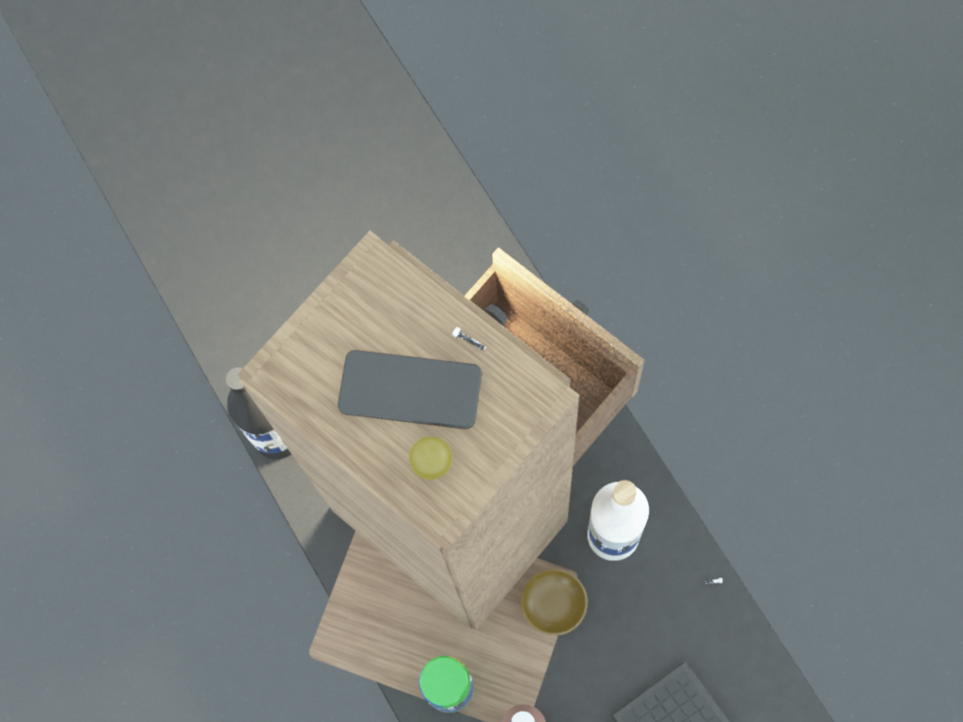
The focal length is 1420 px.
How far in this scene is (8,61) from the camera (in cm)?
339.6

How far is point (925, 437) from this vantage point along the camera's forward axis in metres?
3.037

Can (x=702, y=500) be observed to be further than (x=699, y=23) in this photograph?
No

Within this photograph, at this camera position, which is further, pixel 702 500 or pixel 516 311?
pixel 702 500

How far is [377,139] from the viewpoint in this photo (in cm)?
229.3

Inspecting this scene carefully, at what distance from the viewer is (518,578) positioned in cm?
206.5

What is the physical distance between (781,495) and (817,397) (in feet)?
0.767

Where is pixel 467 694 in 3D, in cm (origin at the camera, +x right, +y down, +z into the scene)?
(-1.9, 45.3, 193.5)

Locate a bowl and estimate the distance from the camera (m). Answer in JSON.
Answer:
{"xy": [554, 602], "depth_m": 2.059}

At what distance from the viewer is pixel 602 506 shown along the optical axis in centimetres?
188.4

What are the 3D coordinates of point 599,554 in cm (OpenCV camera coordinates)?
(17.1, 28.0, 206.6)

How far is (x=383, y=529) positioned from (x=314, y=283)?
0.620m

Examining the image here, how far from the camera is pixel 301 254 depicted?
2.240 m

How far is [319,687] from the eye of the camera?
2.933m

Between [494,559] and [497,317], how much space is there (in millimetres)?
334

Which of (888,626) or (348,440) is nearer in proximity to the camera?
(348,440)

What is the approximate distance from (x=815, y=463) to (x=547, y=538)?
117.2cm

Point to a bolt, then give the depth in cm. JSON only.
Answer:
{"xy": [465, 337], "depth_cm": 146.2}

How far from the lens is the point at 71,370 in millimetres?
3159
